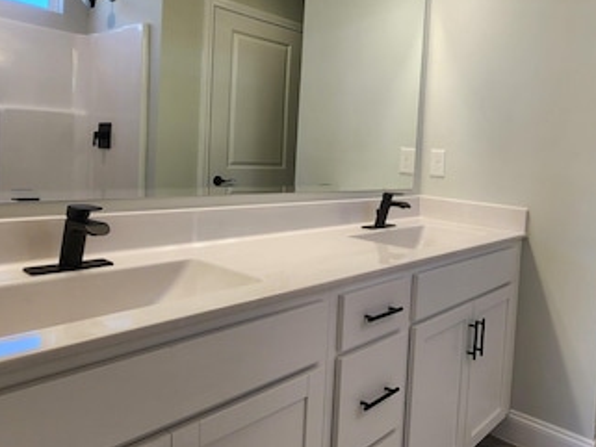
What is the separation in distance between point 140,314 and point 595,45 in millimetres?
1640

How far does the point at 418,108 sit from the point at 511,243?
0.74 m

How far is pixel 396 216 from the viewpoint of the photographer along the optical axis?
2.04 metres

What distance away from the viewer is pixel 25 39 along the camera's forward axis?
3.90 feet

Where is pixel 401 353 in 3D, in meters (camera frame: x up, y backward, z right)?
(-0.35, -1.32, 0.29)

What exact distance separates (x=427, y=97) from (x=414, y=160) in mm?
289

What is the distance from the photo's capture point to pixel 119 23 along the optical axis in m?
1.28

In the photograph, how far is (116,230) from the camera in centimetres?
132

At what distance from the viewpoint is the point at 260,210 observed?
1.59 metres

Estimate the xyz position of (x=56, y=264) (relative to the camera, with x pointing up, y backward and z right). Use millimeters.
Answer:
(-78, -1216, -493)

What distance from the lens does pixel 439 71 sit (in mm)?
2008

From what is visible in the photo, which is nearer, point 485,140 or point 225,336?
point 225,336

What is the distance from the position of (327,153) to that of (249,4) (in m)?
0.57

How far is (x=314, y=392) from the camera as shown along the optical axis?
3.65 feet

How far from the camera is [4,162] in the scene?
1.22m

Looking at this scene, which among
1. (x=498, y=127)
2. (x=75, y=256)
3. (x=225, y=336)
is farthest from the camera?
(x=498, y=127)

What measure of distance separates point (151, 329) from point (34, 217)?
0.55 m

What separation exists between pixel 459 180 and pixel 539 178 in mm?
359

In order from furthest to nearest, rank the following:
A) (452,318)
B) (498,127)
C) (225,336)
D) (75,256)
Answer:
(498,127) > (452,318) > (75,256) > (225,336)

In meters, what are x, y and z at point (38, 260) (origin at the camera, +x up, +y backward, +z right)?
(-0.07, -1.23, -0.53)

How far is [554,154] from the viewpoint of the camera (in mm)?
1665

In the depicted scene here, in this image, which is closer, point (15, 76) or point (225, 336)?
point (225, 336)
